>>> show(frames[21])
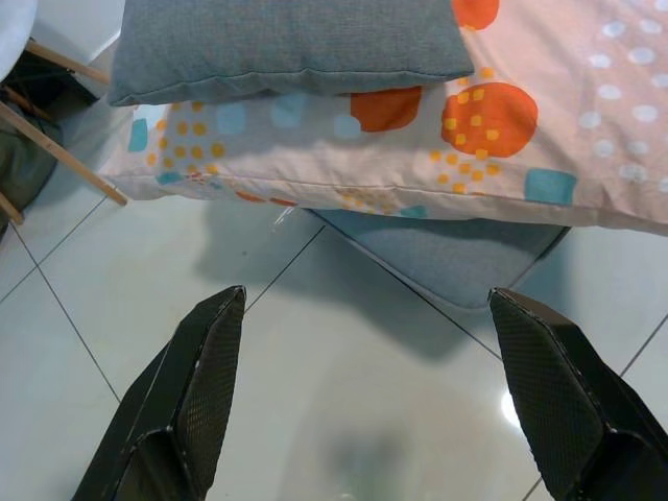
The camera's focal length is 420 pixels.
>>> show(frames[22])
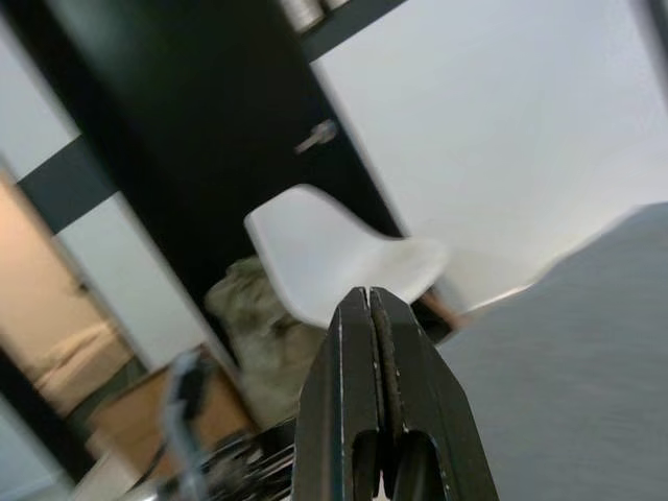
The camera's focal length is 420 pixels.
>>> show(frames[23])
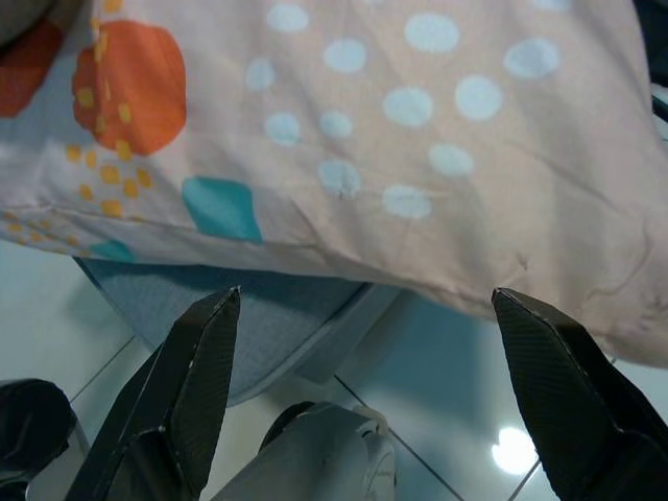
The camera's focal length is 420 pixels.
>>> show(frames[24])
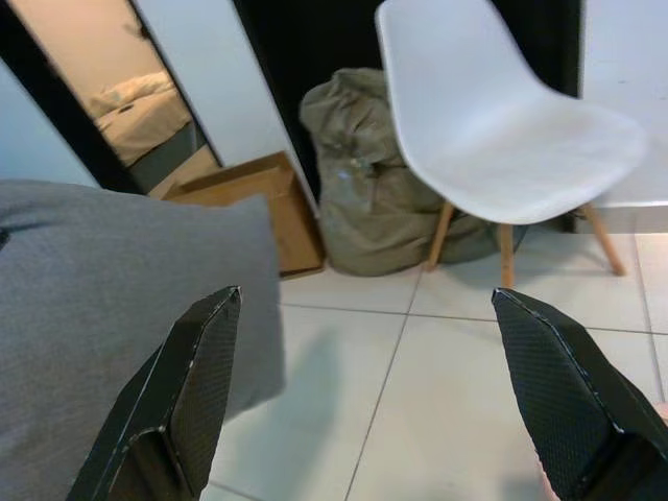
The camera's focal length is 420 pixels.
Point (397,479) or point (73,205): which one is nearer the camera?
point (73,205)

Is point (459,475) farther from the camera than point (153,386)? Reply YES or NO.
YES

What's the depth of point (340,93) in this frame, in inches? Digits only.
44.7

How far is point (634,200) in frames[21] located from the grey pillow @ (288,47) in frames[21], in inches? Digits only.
10.8

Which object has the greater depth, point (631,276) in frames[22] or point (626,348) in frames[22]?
point (631,276) in frames[22]

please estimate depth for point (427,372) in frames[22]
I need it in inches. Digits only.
3.0

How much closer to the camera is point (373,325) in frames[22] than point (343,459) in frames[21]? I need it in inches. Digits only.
26.4

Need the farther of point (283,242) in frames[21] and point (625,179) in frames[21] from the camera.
point (283,242) in frames[21]

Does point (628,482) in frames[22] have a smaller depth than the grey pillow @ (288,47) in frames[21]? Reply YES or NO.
YES

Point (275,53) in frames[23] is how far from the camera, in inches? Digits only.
6.5

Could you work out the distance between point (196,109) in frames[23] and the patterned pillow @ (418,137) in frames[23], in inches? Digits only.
3.9

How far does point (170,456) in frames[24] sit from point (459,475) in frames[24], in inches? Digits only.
37.1

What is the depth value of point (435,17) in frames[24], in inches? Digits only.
39.3

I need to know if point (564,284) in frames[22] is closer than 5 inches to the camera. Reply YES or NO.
NO

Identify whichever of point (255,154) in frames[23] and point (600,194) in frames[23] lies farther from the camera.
point (255,154) in frames[23]

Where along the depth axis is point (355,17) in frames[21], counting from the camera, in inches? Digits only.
11.3

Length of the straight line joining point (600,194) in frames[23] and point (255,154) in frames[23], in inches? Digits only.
4.9

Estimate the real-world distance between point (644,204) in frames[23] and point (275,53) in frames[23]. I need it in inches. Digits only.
5.4

